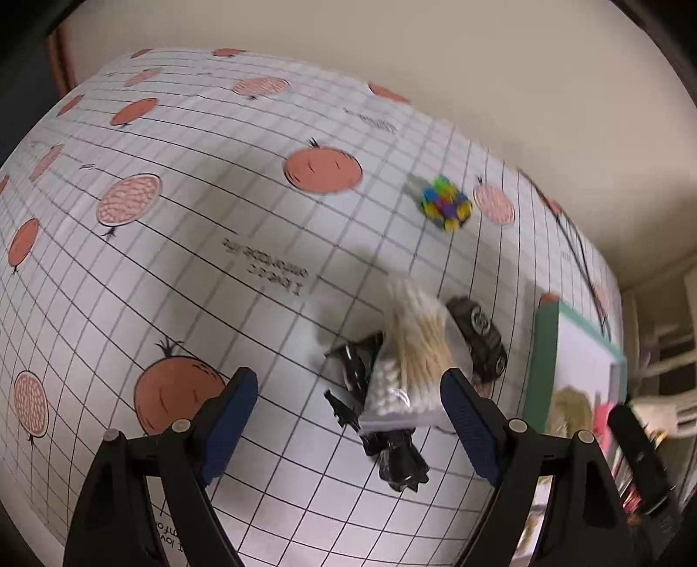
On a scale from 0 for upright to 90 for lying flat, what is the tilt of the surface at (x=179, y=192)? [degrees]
90
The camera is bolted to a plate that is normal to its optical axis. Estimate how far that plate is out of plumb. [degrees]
64
